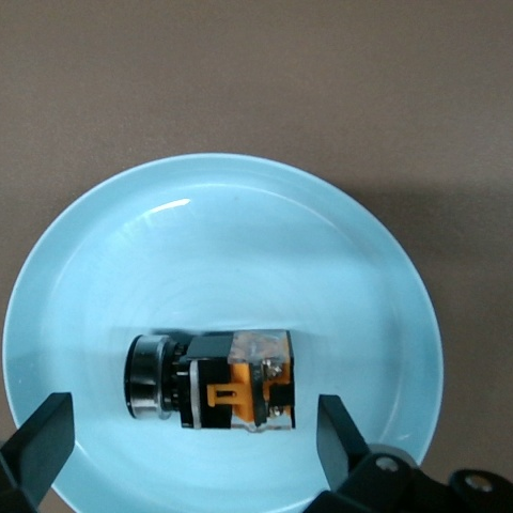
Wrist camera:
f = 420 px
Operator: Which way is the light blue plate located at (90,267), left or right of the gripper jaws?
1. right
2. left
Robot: 2.
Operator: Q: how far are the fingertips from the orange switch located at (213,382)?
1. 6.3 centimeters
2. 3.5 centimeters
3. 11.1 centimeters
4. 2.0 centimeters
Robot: 4.
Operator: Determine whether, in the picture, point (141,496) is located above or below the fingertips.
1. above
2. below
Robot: 2.
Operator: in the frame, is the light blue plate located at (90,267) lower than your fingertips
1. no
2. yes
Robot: 1.
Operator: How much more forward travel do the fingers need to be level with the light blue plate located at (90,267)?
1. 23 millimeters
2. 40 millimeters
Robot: 1.
